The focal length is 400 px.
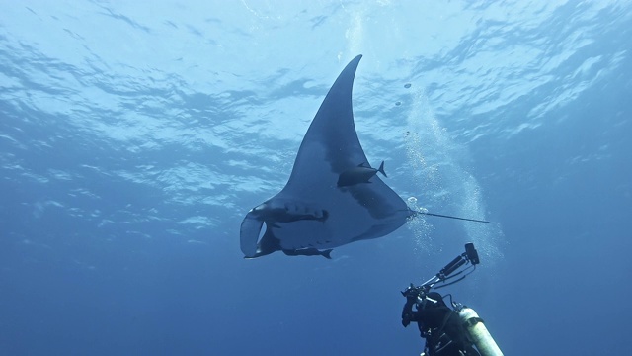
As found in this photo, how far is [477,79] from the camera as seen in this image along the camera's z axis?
50.1 ft

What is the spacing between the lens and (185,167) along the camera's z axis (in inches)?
733

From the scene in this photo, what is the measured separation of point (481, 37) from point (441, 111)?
157 inches

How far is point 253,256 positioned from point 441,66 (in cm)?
1156

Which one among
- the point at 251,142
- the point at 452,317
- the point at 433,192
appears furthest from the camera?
the point at 433,192

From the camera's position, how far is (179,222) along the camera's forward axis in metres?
24.5

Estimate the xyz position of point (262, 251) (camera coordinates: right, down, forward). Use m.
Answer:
(-0.71, 0.96, 5.21)

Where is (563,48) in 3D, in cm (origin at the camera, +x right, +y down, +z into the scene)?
(931, -485, 1496)

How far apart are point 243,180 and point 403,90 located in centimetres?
947

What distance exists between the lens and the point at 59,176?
19.0m

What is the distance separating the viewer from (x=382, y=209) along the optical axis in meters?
5.29

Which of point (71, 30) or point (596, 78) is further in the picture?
point (596, 78)

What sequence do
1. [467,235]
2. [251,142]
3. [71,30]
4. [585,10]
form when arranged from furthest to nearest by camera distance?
[467,235], [251,142], [585,10], [71,30]

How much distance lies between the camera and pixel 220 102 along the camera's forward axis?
47.5 ft

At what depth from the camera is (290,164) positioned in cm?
1870

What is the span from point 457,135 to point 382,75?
6.74 meters

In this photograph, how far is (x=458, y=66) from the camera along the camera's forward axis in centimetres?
1434

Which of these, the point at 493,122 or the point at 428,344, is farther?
the point at 493,122

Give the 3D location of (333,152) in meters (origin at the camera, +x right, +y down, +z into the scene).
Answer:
(0.22, -0.33, 5.13)

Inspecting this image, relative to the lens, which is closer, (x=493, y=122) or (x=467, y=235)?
(x=493, y=122)

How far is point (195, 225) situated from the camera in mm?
25219

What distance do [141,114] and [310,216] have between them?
39.3 feet

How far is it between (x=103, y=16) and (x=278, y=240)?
30.9ft
